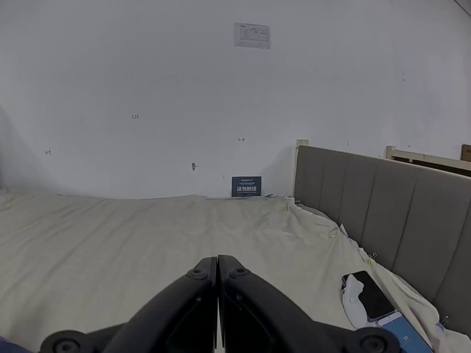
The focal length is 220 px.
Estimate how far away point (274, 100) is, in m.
1.211
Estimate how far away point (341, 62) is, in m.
1.206
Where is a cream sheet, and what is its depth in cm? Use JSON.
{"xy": [90, 277], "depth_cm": 45.1}
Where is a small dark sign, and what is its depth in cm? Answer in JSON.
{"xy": [243, 185], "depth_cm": 126.7}
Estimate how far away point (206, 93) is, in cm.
117.1
